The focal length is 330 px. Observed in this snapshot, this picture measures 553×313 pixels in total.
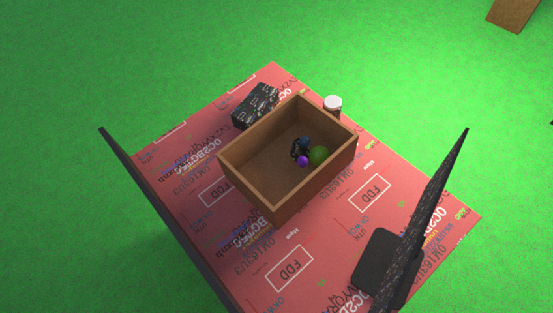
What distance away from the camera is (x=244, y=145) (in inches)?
47.35

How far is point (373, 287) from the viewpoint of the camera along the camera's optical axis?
3.315 feet

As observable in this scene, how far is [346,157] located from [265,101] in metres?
0.42

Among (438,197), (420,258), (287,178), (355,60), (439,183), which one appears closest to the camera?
(438,197)

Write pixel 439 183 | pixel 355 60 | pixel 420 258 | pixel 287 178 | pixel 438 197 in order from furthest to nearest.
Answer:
pixel 355 60 → pixel 287 178 → pixel 420 258 → pixel 439 183 → pixel 438 197

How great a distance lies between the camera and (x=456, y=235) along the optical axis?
108.1cm

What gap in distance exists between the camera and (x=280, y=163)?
1.28 meters

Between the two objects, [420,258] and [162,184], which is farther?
[162,184]

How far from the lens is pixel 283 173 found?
4.121 ft

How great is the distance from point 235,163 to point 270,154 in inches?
5.97

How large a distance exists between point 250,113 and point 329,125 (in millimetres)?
327

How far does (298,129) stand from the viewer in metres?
1.36

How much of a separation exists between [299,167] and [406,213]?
1.356 ft

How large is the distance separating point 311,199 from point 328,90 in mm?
1460

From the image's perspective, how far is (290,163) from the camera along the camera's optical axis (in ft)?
4.19

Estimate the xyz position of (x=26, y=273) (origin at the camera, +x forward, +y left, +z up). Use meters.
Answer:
(1.928, 1.473, -0.690)

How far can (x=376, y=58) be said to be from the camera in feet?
8.55

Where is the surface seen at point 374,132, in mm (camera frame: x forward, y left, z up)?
(2241, -672, 167)

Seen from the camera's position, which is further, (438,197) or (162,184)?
(162,184)

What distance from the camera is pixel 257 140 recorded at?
4.093 ft

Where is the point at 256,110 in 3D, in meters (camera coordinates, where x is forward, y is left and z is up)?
(1.329, 0.081, 0.187)

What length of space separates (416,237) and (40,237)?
225.2 centimetres
